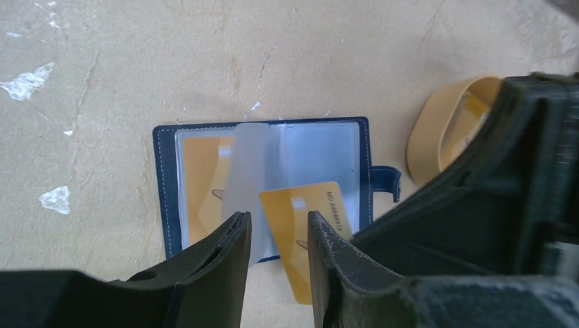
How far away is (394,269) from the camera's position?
0.514ft

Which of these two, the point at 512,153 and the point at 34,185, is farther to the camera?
the point at 34,185

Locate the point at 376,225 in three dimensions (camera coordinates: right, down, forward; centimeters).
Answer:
(4.6, 3.3, 15.9)

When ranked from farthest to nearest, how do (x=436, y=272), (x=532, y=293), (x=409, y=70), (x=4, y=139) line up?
(x=409, y=70)
(x=4, y=139)
(x=436, y=272)
(x=532, y=293)

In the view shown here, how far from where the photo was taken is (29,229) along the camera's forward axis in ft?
0.60

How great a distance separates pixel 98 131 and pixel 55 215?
0.06m

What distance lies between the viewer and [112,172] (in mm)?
193

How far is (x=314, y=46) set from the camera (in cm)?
22.8

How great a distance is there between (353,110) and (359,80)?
0.03 meters

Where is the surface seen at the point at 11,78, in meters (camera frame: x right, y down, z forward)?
(-0.160, -0.049, 0.175)

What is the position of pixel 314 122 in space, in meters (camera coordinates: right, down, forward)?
(0.019, -0.031, 0.221)

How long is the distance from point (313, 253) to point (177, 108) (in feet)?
0.46

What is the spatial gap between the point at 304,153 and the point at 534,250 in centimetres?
14.2

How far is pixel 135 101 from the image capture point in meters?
0.20

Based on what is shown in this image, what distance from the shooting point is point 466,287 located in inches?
1.24

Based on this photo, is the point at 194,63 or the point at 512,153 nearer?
the point at 512,153

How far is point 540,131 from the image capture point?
98 mm

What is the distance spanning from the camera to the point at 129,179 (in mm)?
197

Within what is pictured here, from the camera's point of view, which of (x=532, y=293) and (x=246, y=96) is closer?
(x=532, y=293)

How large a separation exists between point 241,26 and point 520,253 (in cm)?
20.3

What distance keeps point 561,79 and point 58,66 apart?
250 millimetres

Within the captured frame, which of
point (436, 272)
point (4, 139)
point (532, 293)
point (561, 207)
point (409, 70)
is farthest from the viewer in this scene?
point (409, 70)

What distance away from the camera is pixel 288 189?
0.18 metres
